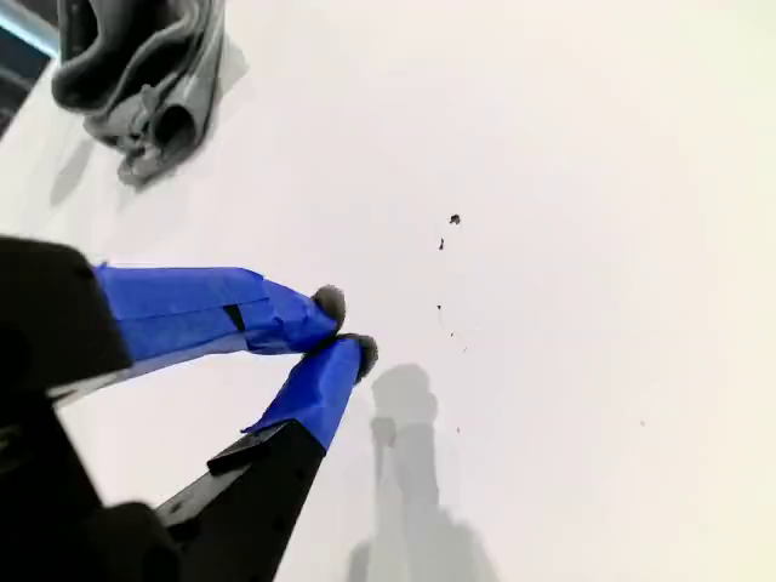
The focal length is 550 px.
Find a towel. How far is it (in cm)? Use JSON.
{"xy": [152, 74], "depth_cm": 30.6}
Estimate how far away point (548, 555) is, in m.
0.111
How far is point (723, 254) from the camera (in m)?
0.111
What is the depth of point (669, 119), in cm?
12.9
